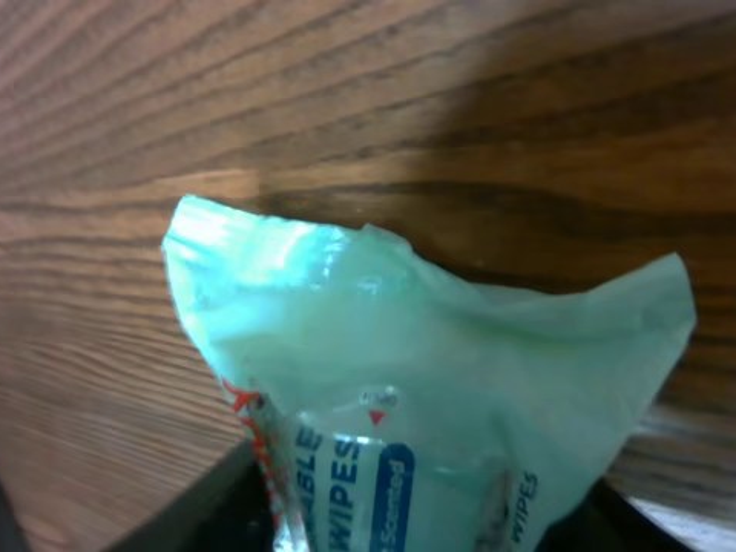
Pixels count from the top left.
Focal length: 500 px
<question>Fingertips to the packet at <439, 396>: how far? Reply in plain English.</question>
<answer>Around 2.0 centimetres, I'd say.</answer>
